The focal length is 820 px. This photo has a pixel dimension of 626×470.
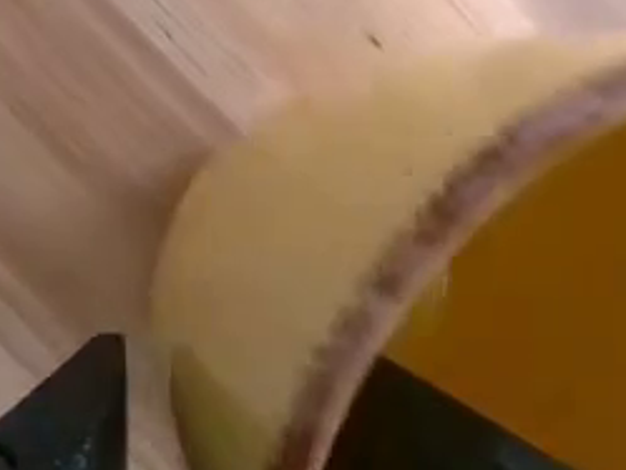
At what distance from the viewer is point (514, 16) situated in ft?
0.59

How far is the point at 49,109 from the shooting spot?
148 millimetres

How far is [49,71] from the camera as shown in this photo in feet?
0.48

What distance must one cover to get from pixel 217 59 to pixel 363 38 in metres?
0.03

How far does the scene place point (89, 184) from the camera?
15.3cm

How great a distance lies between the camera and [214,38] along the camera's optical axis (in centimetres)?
15.7

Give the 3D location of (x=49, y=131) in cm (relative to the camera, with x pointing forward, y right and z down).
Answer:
(14.9, -5.0, -2.0)

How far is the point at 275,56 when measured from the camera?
0.16m

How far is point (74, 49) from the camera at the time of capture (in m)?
0.15

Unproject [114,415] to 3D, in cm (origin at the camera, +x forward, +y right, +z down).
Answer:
(8.0, -2.0, 1.8)

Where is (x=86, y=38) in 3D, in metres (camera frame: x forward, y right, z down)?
(0.148, -0.042, -0.037)

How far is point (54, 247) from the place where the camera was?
153 mm

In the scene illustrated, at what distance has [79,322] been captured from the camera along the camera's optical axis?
0.520ft
